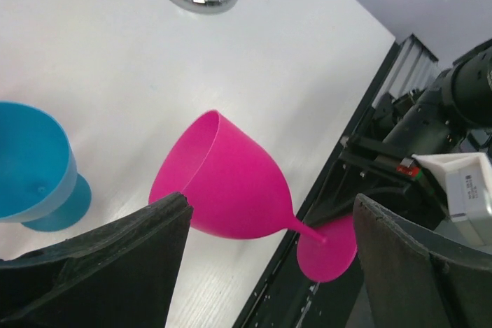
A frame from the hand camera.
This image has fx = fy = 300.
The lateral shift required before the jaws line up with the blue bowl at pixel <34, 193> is 23.9 cm left.
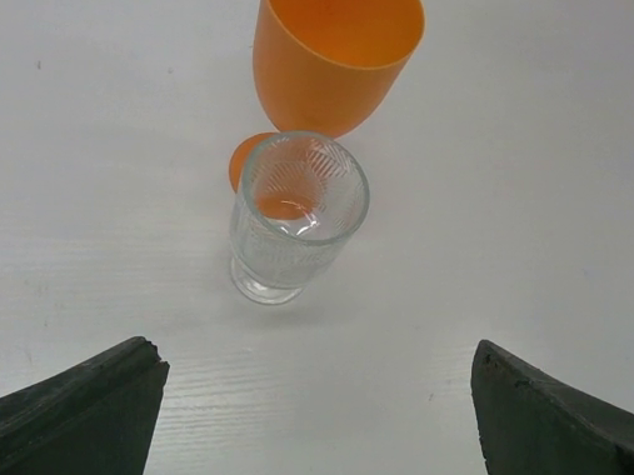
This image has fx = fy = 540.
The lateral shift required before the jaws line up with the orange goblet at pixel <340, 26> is 0.7 cm right.
